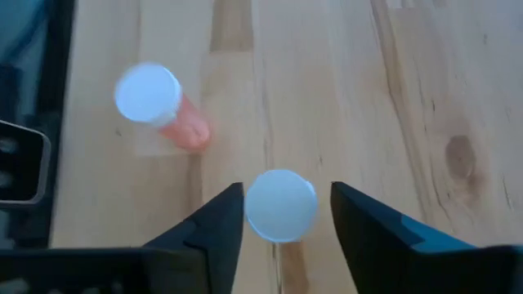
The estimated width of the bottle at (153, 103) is 2 centimeters.
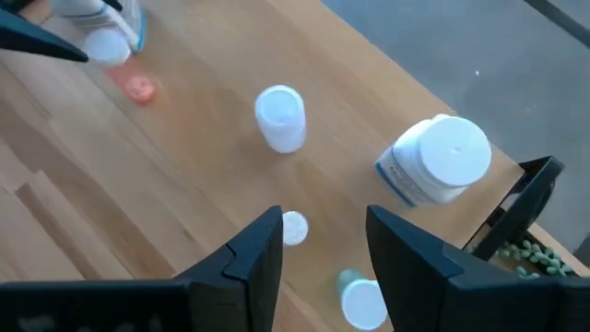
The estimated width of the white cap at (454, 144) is 4 centimeters.
